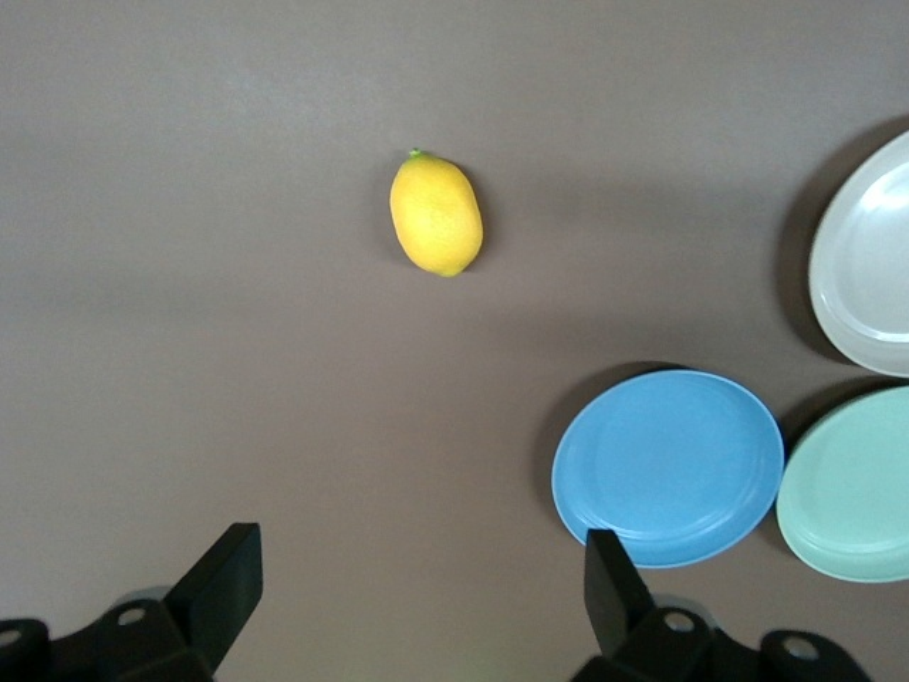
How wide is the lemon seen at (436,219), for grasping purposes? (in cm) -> 6.0 cm
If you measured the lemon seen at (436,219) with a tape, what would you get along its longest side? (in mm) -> 95 mm
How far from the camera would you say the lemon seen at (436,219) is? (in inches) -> 14.9 in
